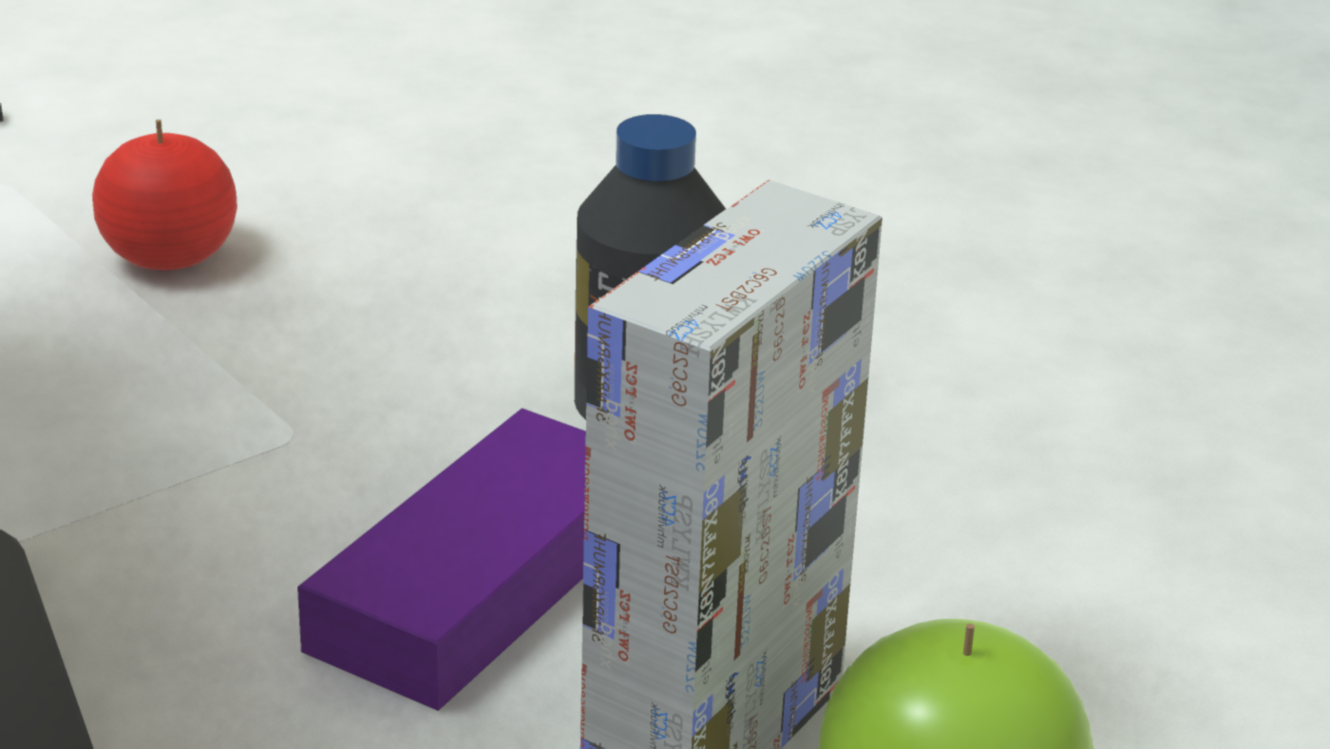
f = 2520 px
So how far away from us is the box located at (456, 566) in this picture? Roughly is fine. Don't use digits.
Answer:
Eight hundred fifty-five millimetres
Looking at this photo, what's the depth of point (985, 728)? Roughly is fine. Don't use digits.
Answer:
Seven hundred twenty-nine millimetres
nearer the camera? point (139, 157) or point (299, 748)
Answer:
Point (299, 748)
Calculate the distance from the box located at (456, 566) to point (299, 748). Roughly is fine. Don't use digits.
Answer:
Eighty-three millimetres
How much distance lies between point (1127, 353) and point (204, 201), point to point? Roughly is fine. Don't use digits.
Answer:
Three hundred eighty-nine millimetres
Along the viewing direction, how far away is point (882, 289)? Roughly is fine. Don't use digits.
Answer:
One thousand eighty-six millimetres
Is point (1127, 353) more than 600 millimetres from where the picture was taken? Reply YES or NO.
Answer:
YES
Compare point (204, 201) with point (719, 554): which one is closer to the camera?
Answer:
Point (719, 554)
